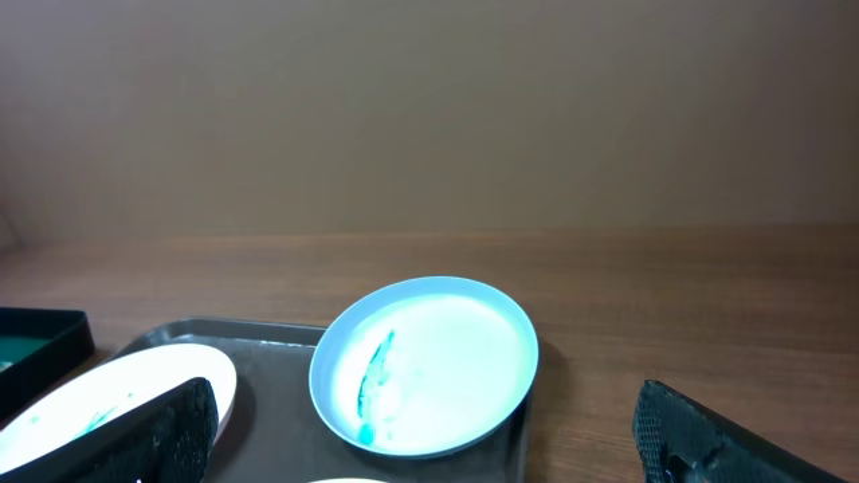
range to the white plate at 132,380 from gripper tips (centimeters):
41
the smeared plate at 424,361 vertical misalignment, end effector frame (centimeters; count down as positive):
17
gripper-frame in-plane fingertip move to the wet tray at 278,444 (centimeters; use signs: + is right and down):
(-11, 20)
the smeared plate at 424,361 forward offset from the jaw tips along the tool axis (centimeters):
22
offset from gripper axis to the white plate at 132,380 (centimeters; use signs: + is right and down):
(-27, 21)
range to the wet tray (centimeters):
32
